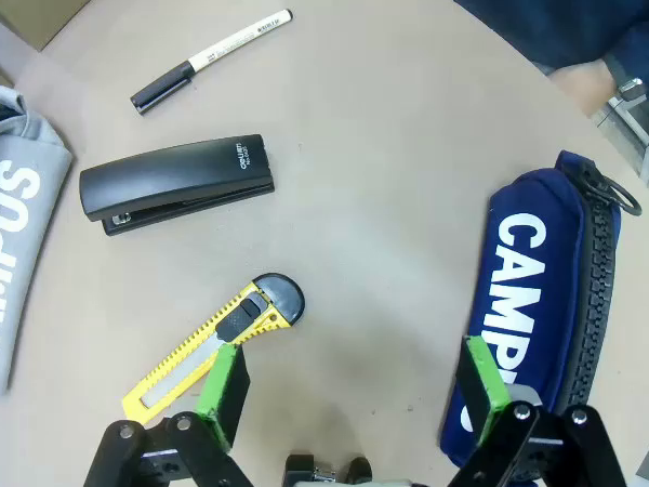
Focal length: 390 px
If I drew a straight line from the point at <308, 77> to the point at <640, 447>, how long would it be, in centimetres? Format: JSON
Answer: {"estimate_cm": 47.3}
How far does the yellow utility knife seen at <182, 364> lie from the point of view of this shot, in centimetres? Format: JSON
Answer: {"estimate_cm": 23.3}
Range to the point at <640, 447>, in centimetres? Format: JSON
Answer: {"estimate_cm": 26.3}
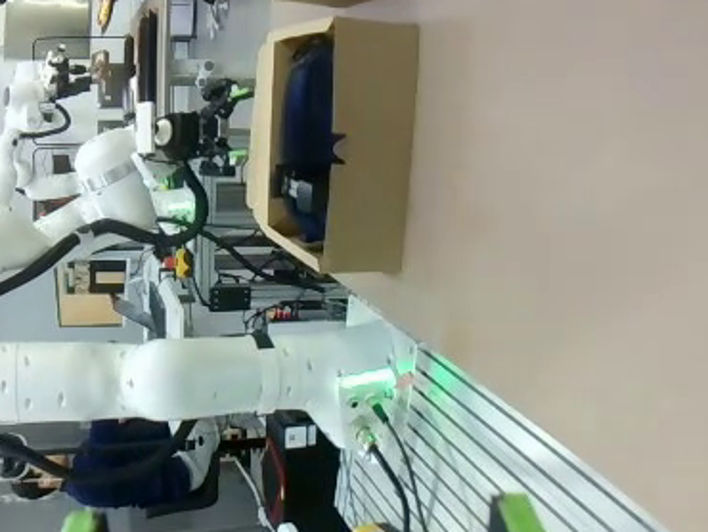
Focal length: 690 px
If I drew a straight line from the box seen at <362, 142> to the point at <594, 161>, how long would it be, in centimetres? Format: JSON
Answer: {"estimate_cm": 25.5}
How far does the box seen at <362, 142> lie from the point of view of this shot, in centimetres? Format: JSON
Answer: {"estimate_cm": 63.2}
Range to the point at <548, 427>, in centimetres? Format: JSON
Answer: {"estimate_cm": 47.5}
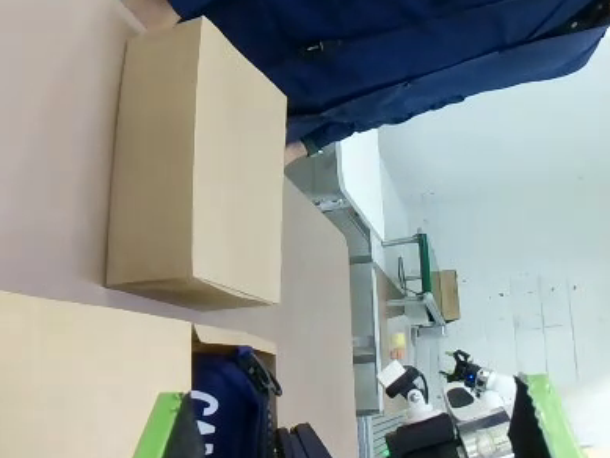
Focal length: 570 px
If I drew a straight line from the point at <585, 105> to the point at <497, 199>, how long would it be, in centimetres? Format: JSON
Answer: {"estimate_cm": 104.5}
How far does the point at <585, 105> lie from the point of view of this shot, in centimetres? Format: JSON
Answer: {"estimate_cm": 277.0}
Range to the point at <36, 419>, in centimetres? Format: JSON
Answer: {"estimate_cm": 28.2}
